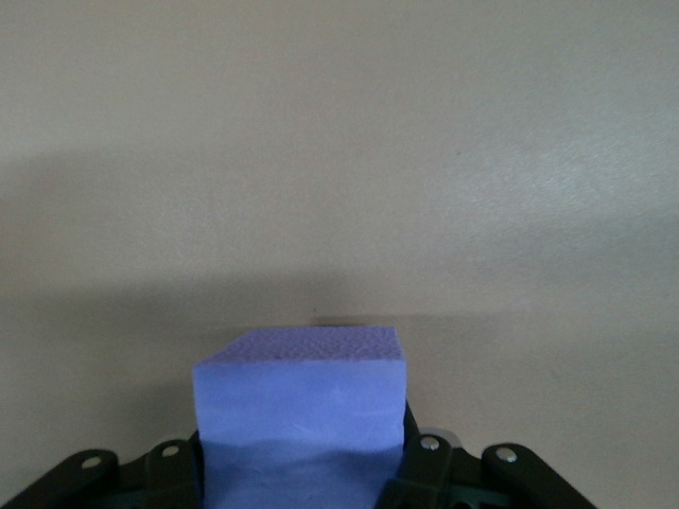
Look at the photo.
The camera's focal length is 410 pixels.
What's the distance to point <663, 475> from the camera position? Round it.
The camera is 20 cm from point <663, 475>.
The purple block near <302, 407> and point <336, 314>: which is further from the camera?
Probably point <336, 314>.
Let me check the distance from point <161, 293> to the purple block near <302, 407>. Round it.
It comes to 14 cm.
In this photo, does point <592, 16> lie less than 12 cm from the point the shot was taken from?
nope
